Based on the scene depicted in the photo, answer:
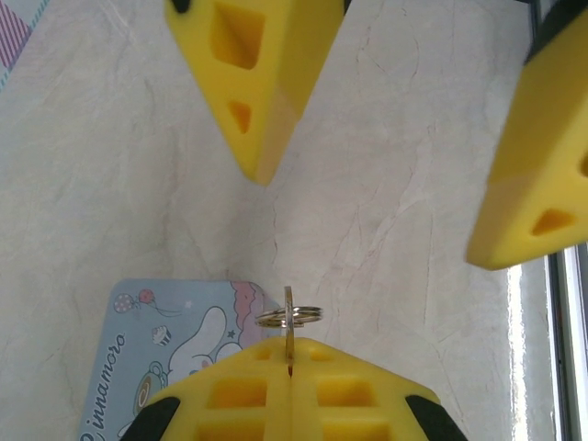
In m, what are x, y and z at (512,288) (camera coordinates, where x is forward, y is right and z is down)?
(0.299, 0.187, 0.056)

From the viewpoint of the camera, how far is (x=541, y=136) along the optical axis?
0.235 feet

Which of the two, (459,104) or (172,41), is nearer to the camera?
(459,104)

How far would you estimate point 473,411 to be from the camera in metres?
0.27

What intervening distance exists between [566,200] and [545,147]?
0.01m

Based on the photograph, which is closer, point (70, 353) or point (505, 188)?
point (505, 188)

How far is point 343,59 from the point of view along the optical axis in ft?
1.40

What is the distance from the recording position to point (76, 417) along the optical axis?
333mm

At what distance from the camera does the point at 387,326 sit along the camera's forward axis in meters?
0.31

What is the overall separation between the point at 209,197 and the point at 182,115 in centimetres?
12.4

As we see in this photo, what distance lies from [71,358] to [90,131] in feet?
0.92

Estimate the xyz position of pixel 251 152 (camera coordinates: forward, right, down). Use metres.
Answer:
(0.077, -0.008, -0.015)

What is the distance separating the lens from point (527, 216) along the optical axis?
0.07 m

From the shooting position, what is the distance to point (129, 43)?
0.52m

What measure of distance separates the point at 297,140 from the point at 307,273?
149 mm

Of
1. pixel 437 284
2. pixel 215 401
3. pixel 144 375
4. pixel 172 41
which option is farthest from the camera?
pixel 172 41

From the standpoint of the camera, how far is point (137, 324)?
0.27m

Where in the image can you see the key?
[288,303]
